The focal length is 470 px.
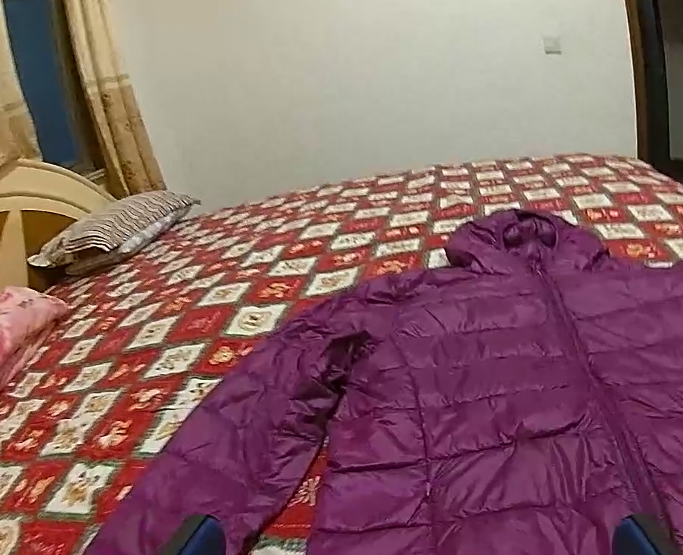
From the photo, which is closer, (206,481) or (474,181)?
(206,481)

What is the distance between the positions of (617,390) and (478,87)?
6.893 feet

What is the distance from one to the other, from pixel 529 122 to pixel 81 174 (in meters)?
2.064

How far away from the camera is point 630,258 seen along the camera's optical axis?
0.533 meters

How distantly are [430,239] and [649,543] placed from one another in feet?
2.430

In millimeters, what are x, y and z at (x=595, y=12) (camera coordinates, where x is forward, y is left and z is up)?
(1847, -1162, 1431)

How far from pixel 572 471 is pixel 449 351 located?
186 millimetres

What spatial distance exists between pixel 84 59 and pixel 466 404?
206.1 cm

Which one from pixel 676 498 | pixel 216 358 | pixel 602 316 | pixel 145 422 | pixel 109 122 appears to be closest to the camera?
pixel 676 498

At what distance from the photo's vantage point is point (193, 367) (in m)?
0.582

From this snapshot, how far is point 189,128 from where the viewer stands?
230.5cm

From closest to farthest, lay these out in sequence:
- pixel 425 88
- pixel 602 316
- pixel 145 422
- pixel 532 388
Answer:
pixel 532 388
pixel 602 316
pixel 145 422
pixel 425 88

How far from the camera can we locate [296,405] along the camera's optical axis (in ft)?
1.292

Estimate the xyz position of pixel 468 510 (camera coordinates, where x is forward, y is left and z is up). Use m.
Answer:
(0.262, -0.079, -0.147)

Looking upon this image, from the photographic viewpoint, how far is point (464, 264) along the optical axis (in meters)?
0.597

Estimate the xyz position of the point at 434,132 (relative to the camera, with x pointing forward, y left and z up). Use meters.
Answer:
(2.207, -0.429, 0.727)

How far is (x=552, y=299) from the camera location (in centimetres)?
47.2

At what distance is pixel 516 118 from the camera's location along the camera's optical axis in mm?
2128

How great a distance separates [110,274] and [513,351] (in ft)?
3.938

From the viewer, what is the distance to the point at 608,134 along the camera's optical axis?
81.73 inches

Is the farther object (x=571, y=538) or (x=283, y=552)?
(x=283, y=552)

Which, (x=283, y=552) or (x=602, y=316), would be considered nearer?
(x=283, y=552)

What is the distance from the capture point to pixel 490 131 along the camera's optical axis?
2.170 m
